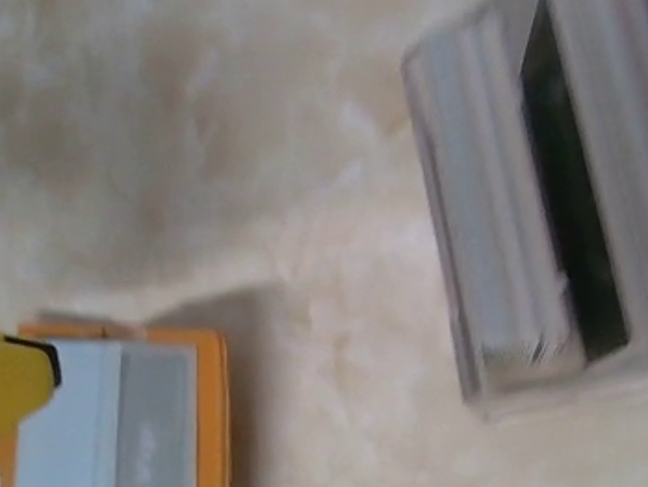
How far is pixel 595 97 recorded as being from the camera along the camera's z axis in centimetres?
15.6

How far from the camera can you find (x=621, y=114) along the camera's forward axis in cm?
15.2

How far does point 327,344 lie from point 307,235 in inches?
1.70

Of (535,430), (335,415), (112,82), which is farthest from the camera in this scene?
(112,82)

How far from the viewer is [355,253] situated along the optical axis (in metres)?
0.269

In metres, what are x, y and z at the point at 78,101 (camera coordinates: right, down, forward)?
(-0.123, -0.071, 0.381)

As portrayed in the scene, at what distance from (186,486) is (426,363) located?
0.104m

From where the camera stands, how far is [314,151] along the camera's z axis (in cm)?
28.7

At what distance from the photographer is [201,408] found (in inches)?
10.70

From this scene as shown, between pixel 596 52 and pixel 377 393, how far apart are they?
140mm

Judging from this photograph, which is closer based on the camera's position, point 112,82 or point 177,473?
point 177,473

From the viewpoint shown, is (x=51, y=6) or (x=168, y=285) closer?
(x=168, y=285)

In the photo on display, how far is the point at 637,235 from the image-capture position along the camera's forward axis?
0.146 metres

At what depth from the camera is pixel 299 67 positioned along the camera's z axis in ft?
0.979

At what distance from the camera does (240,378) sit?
291 millimetres

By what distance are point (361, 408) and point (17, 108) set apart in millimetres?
272

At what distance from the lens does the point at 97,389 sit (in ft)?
1.051

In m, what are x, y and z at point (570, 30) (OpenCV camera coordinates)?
(0.055, -0.047, 0.161)

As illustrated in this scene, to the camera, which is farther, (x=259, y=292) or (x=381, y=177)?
(x=259, y=292)

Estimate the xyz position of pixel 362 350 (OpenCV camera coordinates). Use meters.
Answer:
(0.014, 0.038, 0.260)

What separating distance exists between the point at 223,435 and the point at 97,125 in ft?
0.595

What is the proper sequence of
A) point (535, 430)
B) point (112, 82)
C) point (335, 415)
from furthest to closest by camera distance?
point (112, 82) > point (335, 415) > point (535, 430)

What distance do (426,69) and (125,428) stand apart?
19.6 cm
